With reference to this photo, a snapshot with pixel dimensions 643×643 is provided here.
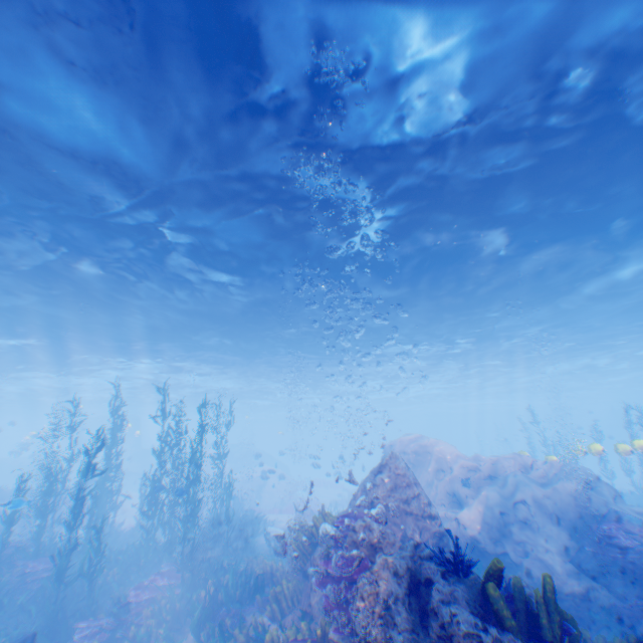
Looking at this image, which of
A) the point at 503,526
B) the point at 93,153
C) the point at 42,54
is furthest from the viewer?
the point at 503,526

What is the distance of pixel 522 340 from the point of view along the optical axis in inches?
1048

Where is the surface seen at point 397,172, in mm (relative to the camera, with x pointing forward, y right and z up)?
(9891, 2334, 4590)

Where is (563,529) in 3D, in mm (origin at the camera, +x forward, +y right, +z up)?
(11914, 8954, -7726)

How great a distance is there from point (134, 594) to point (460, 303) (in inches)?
757

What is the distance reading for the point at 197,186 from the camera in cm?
1006

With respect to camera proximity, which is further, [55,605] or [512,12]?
[55,605]

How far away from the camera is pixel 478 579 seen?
4629 millimetres

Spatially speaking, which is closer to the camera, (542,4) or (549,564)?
(542,4)

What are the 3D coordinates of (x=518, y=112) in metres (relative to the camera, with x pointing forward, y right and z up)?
(8.27, 5.08, 5.39)

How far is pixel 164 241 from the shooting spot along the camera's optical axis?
494 inches

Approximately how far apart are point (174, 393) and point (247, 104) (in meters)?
40.4

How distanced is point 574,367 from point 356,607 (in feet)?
143

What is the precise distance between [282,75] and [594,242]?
47.5ft

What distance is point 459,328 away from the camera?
76.1ft

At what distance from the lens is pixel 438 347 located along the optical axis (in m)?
27.4

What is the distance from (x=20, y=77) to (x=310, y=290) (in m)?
12.1

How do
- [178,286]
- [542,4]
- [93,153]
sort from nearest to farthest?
[542,4] < [93,153] < [178,286]

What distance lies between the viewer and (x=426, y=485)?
16562 mm

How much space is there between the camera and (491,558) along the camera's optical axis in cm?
1129

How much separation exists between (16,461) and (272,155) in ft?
170

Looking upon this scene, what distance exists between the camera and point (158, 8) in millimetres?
6059
